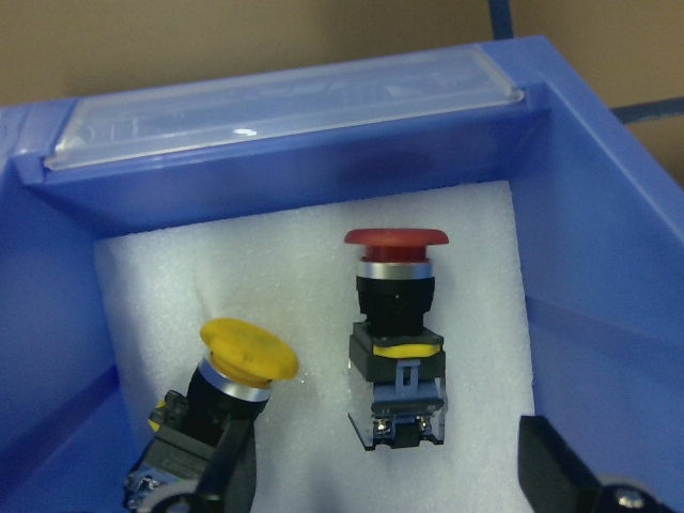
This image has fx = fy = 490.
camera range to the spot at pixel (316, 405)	8.1in
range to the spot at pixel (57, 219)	6.8in
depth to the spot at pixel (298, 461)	8.0in
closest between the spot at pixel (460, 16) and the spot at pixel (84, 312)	the spot at pixel (84, 312)
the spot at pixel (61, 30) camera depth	8.2in
